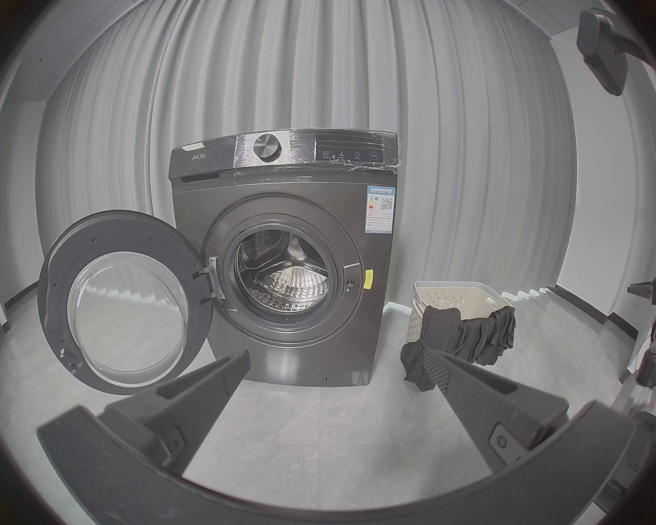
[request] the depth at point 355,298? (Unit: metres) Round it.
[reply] Close to 0.51 m.
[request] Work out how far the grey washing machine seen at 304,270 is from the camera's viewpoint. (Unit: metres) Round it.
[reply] 0.80 m.
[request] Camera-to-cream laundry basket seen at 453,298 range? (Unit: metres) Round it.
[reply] I'd say 0.76 m.
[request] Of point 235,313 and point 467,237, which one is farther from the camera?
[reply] My answer is point 467,237.
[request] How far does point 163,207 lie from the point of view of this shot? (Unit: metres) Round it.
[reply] It's 0.89 m away.
